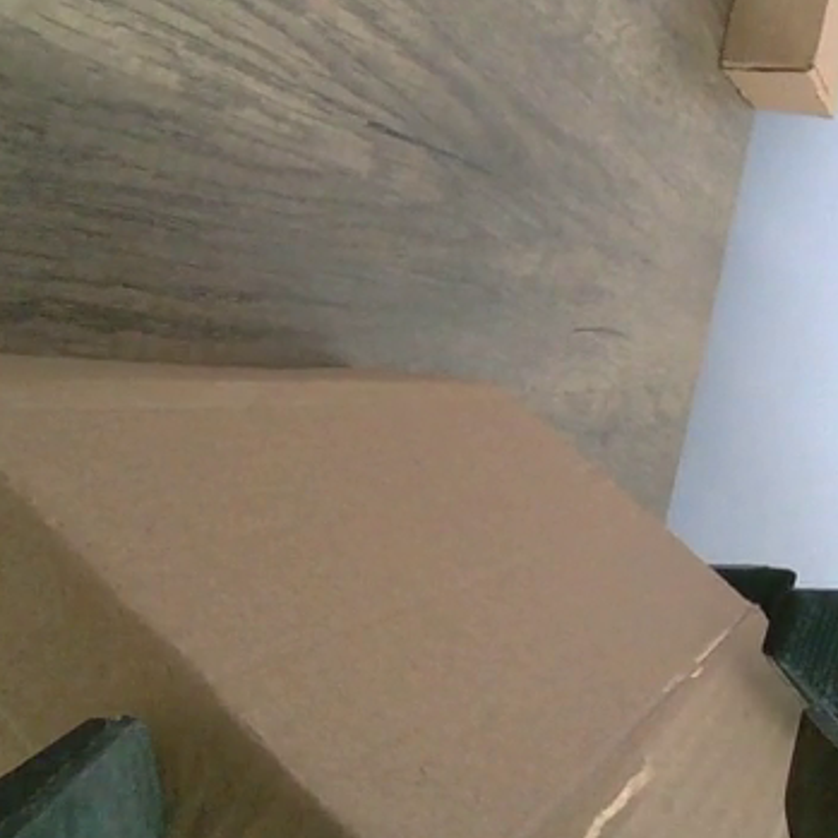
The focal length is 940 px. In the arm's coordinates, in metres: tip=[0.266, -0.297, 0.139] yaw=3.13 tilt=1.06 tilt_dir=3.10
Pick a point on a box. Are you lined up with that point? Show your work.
Box: at (445, 695)
Going straight down, the gripper lands at: (333, 709)
Gap right in the image ~ 0.018 m
Gap up in the image ~ -0.012 m
Image right, in the arm's axes = (cos(yaw), sin(yaw)) = (cos(3.13), sin(3.13)) = (-1.000, 0.012)
Image up, in the arm's axes = (-sin(yaw), cos(yaw)) = (-0.012, -1.000)
Move = gap right * image right + gap up * image up = 0.018 * (-1.000, 0.012) + (-0.012) * (-0.012, -1.000) = (-0.018, 0.012) m
New position = tip + move = (0.266, -0.297) + (-0.018, 0.012) = (0.248, -0.285) m
Distance to move = sqrt((-0.018)**2 + 0.012**2) = 0.022 m
Lined up (within 0.02 m)? 0.022 >= 0.02, so no
